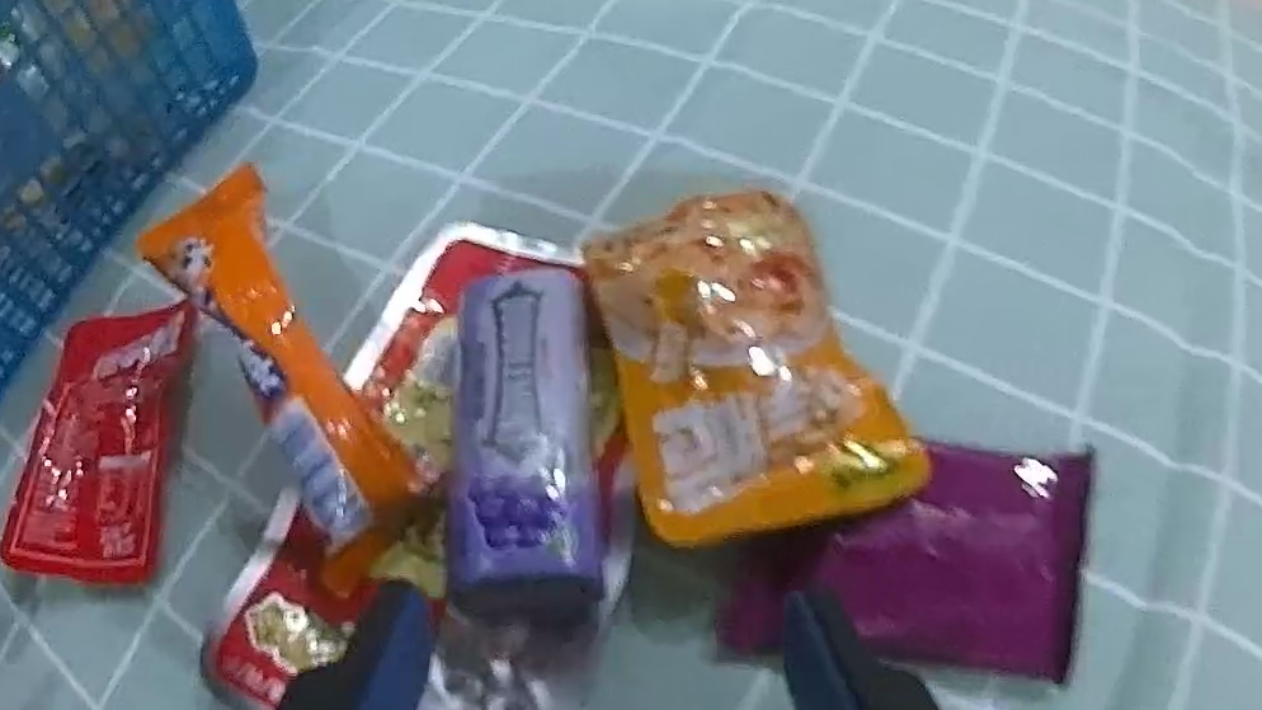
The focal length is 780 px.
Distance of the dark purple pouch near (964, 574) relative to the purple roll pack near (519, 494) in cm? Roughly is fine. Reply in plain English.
Measured point to point, the purple roll pack near (519, 494) and the dark purple pouch near (964, 574) are 9 cm apart.
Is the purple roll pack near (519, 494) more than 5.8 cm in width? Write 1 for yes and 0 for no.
0
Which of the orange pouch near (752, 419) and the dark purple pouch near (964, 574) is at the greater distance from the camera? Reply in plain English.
Of the two, the orange pouch near (752, 419) and the dark purple pouch near (964, 574), the farther is the orange pouch.
